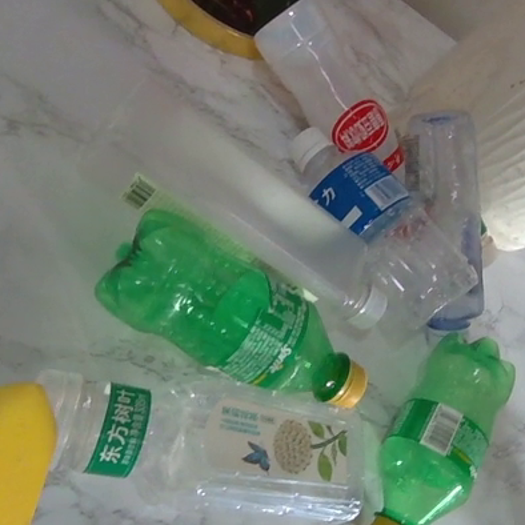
**Versus the green label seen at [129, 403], is the green bottle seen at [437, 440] further right or further left in the image?**
right

**Gripper should close in on the green bottle. Down or up in the image?**
down

**Hey, if I nudge the gripper 4 cm forward, are the fingertips going to end up past the green label?**
no

